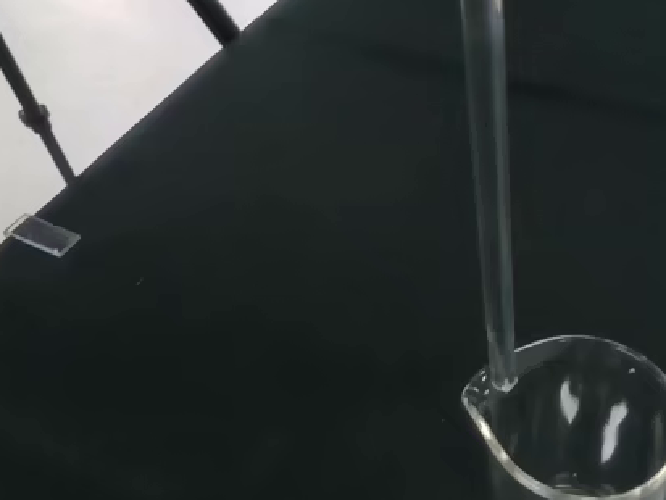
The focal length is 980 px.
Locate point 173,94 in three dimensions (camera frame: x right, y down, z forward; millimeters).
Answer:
(-110, -108, 675)

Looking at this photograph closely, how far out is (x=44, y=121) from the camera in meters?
1.247

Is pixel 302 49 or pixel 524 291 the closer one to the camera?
pixel 524 291

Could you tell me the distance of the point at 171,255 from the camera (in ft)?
1.839

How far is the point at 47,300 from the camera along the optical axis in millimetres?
548

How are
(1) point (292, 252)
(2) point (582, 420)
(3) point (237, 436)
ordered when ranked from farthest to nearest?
(1) point (292, 252) → (3) point (237, 436) → (2) point (582, 420)

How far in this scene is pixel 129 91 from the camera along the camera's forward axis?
1.970m

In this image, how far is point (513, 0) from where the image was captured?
69.7 cm

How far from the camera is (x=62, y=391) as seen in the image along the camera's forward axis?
502 millimetres

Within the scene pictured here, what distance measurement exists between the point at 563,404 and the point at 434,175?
0.232m

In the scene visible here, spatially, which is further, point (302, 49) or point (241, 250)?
point (302, 49)

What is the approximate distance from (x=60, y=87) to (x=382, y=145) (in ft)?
5.080

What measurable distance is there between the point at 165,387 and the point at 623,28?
1.273ft

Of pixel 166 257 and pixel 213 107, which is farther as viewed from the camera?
pixel 213 107

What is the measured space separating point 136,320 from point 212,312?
4.1 centimetres

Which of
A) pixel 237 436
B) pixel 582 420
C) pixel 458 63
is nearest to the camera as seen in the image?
pixel 582 420

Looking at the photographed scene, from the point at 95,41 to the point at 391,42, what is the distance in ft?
5.157

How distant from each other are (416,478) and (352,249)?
14.8cm

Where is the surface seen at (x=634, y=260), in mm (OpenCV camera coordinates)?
(156, 5, 509)

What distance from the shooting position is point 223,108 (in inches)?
25.71

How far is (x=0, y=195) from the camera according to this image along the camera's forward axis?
179.3 centimetres

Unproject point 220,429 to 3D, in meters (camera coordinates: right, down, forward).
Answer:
(-0.053, 0.085, 0.471)

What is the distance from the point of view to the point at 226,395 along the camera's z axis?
48.5 centimetres
